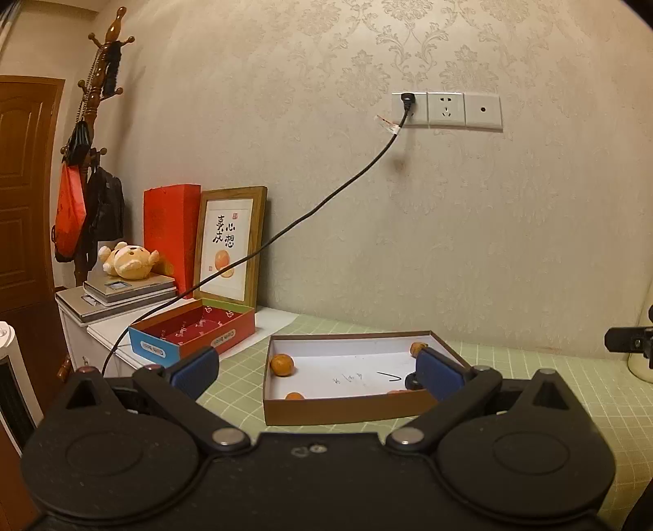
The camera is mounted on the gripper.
Of the pair point x=487, y=380 and point x=96, y=246, the one farther out is point x=96, y=246.
The distance from the camera to point x=284, y=48 is 28.3 inches.
Of point x=287, y=69 and point x=409, y=108, the lower depth value goes to point x=409, y=108.
In camera coordinates, point x=523, y=323 has a depth of 23.1 inches.
The camera is separated from point x=422, y=92 by 23.2 inches.
